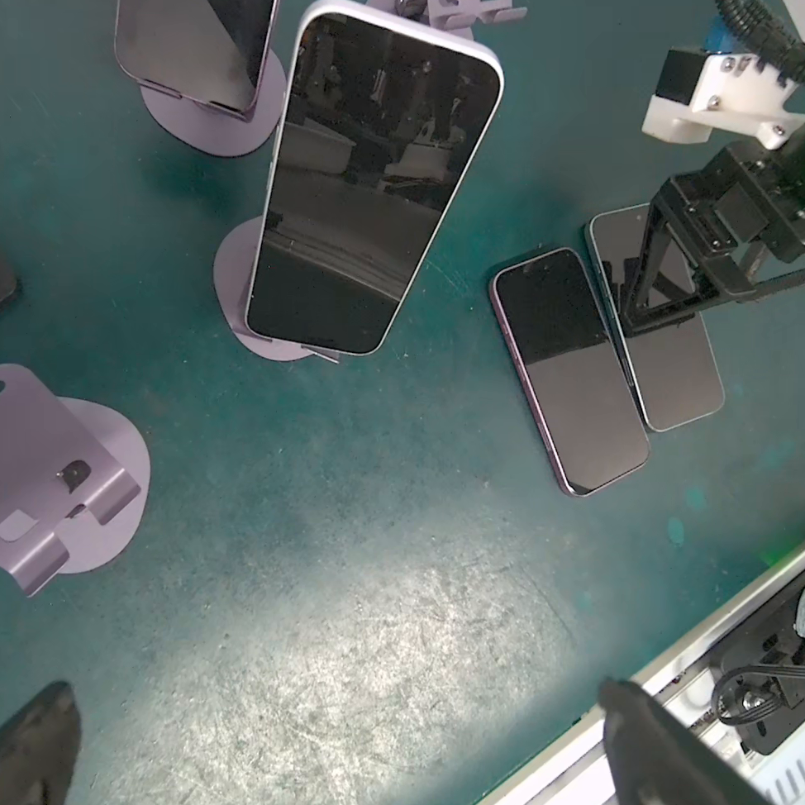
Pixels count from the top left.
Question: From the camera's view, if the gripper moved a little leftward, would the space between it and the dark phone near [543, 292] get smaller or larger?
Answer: larger

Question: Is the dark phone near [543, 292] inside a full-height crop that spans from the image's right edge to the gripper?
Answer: yes

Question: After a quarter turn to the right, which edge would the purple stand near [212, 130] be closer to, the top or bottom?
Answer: top

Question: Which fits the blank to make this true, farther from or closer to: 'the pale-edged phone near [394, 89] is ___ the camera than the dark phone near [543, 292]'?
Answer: closer to

